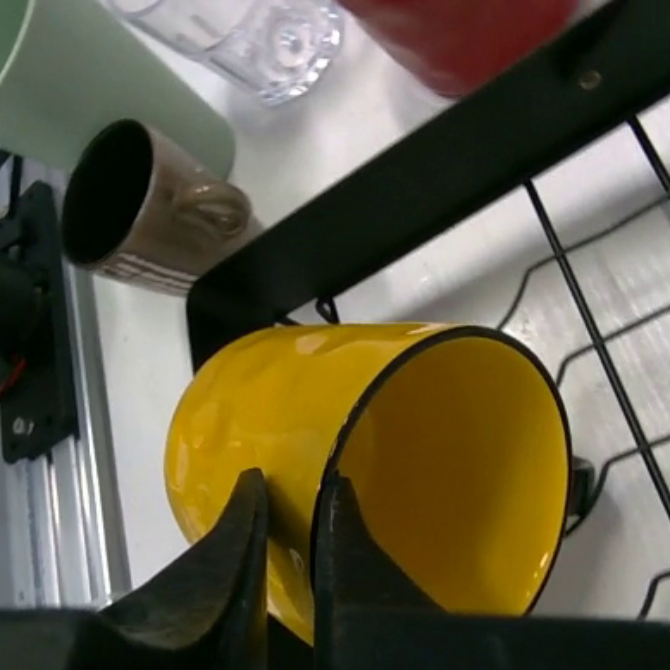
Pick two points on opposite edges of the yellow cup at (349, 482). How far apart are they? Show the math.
Physical span ≈ 10.7 cm
Opposite edges: (168, 488), (569, 476)
Apparent span = √((569 − 168)² + (488 − 476)²) = 401 px
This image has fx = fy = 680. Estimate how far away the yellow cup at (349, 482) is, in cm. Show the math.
Distance from the camera = focal length × physical span / apparent span = 680 × 10.7 / 401 = 18.1 cm
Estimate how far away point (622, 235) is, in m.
0.237
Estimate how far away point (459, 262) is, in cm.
27.6
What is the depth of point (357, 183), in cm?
23.7
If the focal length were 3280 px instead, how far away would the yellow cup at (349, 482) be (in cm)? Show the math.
Distance from the camera = focal length × physical span / apparent span = 3280 × 10.7 / 401 = 87.5 cm
